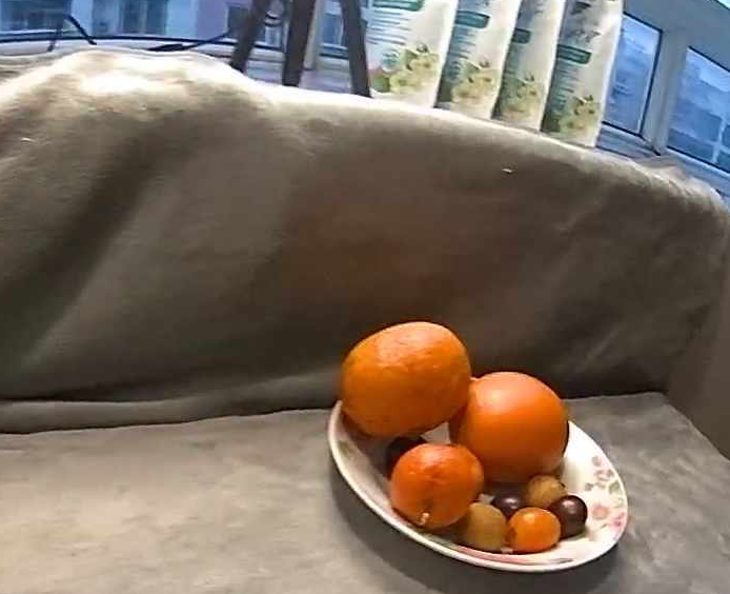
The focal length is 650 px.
distance camera point x=379, y=476
[cm] Reply in plain English. It's roughly 34.2 centimetres from the lens.
What's the depth to point x=338, y=119? [cm] Reply in plain English. I'd estimate 36.0 centimetres.
Say the depth of point x=530, y=154. [cm] Reply in plain English. About 42.0 centimetres.
Can you tell how far point x=162, y=324 is from the camera? [cm] Reply in plain English. Somewhere near 34.9 centimetres.
Straight-line distance, point x=704, y=303 to point x=338, y=119? [cm] Reply in plain English. ~37.5 centimetres
Which of these is closer to the viewer: point x=32, y=139 or point x=359, y=132? Reply in plain English. Point x=32, y=139 is closer.
I want to know how far point x=704, y=303 is from the camera. [cm] Reply in plain English. The camera is 53.3 centimetres from point x=704, y=303.
Can you measure point x=379, y=476 to point x=162, y=324? [cm] Reply in plain English. Approximately 14.7 centimetres.
